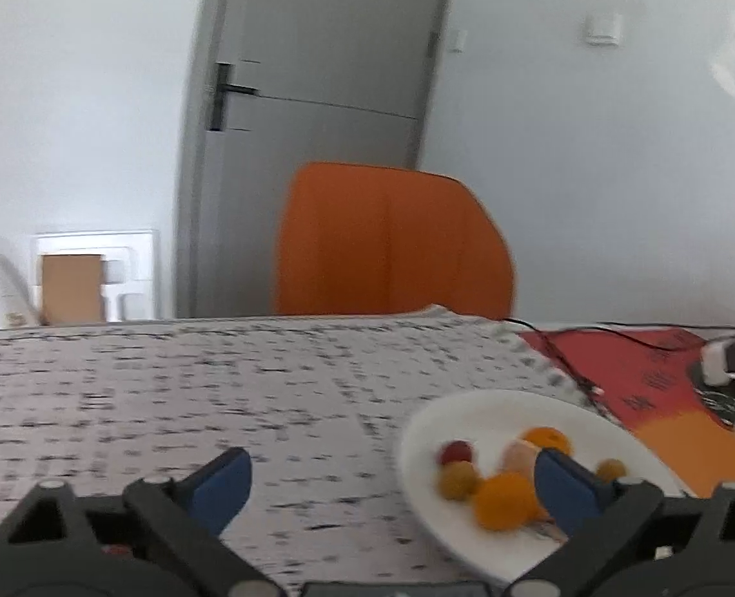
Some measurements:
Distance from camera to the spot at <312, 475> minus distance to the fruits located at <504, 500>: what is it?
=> 0.04 m.
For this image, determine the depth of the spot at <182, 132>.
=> 1.47 m.
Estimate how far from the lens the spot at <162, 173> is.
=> 1.51 m.
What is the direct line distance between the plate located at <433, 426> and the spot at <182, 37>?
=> 1.57 m.
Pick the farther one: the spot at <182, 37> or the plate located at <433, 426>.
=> The spot at <182, 37>.
